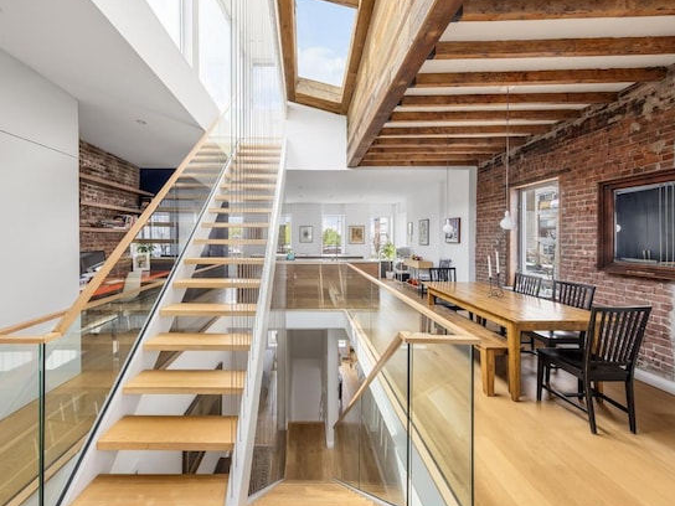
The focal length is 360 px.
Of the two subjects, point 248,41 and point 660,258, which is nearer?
point 248,41

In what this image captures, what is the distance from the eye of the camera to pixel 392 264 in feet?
35.7

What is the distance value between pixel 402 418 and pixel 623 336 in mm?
1567

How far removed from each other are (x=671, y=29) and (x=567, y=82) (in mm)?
686

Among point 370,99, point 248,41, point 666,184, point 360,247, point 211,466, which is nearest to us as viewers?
point 248,41

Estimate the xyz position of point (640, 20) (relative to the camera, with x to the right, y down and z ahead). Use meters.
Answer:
(1.96, -1.51, 2.38)

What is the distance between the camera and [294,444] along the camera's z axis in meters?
7.02

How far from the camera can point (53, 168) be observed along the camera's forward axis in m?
3.23

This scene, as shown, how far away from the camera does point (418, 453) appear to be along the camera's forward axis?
84.9 inches

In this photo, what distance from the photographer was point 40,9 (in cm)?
213

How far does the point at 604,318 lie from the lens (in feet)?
8.02

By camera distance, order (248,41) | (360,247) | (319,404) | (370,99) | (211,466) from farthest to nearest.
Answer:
(360,247) > (319,404) > (211,466) > (370,99) > (248,41)

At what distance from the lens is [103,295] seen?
2.14 metres

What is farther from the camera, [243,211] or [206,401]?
[206,401]

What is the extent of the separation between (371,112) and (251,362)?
275 cm

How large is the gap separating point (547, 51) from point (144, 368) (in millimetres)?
3589

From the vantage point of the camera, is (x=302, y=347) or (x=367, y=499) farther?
(x=302, y=347)

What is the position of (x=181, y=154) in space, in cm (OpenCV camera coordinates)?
(-249, -158, 568)

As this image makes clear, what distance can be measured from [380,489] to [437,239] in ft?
21.2

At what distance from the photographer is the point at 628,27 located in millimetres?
2465

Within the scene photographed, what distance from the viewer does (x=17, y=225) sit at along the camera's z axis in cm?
285

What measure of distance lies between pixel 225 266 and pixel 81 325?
1.43 meters

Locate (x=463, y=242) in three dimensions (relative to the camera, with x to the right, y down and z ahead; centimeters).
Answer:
(249, -21, 727)
